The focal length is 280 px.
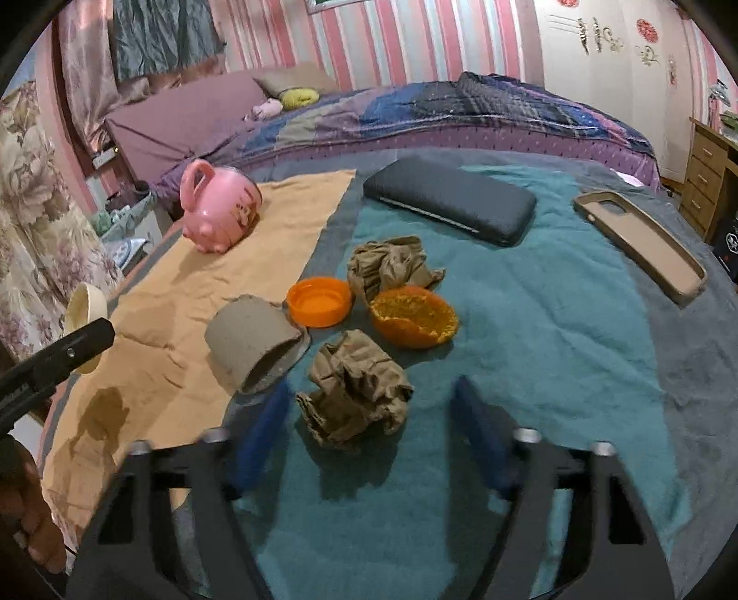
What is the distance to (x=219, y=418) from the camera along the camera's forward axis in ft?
0.436

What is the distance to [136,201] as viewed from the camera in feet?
3.120

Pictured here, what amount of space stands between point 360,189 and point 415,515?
10.78 inches

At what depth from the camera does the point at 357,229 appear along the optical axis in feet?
0.767

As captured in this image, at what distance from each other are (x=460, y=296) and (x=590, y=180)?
250 millimetres

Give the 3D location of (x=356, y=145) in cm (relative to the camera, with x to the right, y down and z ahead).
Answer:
(-3.9, -45.1, 72.6)

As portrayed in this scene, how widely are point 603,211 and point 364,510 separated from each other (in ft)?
0.965

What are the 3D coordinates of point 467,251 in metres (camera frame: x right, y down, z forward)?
(0.070, -0.037, 0.194)

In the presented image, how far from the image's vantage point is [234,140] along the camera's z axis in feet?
3.186

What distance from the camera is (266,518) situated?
93mm

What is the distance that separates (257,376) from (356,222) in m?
0.154

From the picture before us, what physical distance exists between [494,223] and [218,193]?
24.6 cm

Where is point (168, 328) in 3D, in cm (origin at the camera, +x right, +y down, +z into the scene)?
(-16.6, 2.1, 19.0)

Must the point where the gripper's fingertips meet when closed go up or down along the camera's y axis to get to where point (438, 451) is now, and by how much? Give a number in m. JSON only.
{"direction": "down", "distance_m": 0.026}

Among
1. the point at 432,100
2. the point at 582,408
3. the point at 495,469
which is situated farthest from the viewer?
the point at 432,100

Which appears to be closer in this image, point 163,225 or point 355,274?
point 355,274

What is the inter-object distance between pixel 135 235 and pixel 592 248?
1.490 meters

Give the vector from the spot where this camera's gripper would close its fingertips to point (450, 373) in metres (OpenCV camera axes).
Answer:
(0.038, -0.002, 0.002)

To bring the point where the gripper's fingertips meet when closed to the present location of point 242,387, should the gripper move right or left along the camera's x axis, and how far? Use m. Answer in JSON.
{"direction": "left", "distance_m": 0.068}

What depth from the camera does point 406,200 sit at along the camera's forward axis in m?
0.233

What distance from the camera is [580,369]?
0.113 m

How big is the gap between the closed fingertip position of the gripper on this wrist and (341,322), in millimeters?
49

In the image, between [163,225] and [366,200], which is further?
[163,225]

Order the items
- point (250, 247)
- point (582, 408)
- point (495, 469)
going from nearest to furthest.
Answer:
point (495, 469), point (582, 408), point (250, 247)

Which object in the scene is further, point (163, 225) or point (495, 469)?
point (163, 225)

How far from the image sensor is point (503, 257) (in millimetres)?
182

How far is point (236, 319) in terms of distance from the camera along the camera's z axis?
155mm
